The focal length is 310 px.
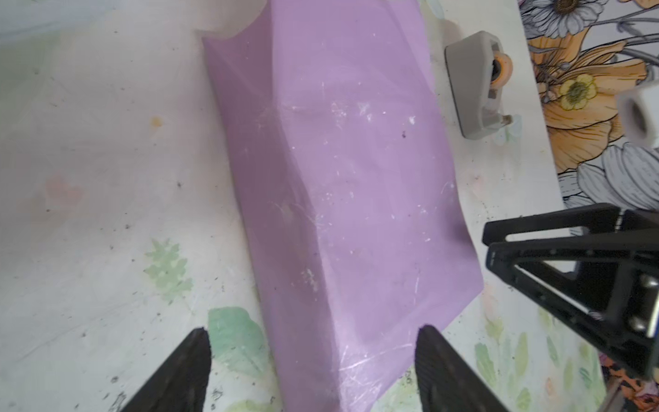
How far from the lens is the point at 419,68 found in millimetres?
225

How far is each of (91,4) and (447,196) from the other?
0.26 m

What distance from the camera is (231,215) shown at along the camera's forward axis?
0.684ft

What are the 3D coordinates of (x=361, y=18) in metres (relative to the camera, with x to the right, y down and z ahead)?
(0.020, -0.113, 0.189)

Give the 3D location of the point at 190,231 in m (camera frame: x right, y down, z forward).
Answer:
(-0.086, 0.014, 0.192)

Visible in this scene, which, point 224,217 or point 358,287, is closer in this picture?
point 358,287

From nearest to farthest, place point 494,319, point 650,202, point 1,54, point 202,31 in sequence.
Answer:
point 1,54 → point 202,31 → point 494,319 → point 650,202

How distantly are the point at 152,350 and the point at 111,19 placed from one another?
18.3 cm

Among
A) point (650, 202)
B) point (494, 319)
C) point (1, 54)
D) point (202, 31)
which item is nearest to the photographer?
point (1, 54)

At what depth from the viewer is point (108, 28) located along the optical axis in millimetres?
172

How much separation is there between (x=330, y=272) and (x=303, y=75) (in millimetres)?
96

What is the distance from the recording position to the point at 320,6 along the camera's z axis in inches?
6.63

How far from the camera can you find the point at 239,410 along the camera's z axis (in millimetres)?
202

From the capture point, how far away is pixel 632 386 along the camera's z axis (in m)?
0.61

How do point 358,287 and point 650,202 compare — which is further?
point 650,202

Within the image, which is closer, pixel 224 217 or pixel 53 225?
pixel 53 225

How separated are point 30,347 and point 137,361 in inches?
1.85

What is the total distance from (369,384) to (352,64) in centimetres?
16.2

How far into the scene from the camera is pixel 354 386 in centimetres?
16.5

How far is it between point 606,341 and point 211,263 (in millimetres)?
219

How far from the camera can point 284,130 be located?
0.15m

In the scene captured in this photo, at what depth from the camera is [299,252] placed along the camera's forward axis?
164 mm

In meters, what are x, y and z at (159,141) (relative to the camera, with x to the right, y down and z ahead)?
(-0.105, -0.038, 0.185)
